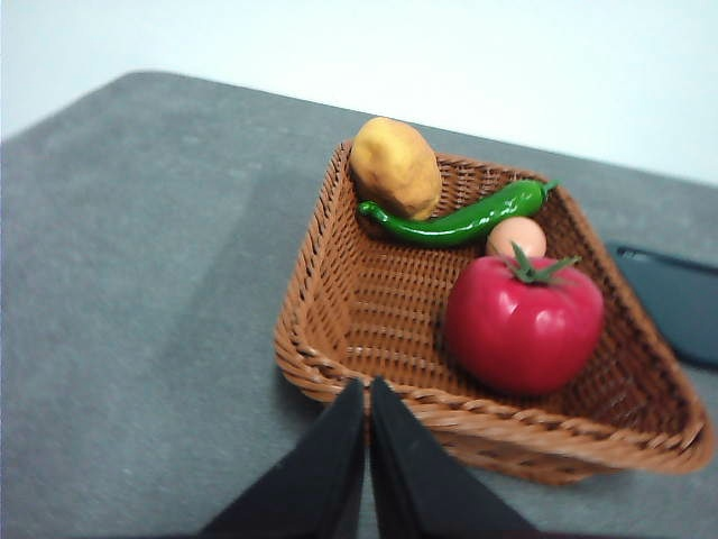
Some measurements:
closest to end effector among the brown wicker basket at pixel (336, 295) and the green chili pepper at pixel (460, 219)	The brown wicker basket.
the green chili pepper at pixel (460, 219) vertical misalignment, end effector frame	Down: 1.2 inches.
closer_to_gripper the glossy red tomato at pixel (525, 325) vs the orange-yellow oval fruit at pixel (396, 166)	The glossy red tomato.
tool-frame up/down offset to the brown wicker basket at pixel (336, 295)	Down: 1.8 inches.
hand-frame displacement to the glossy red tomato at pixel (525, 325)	Right: 3.0 inches, down: 1.6 inches, forward: 4.7 inches.
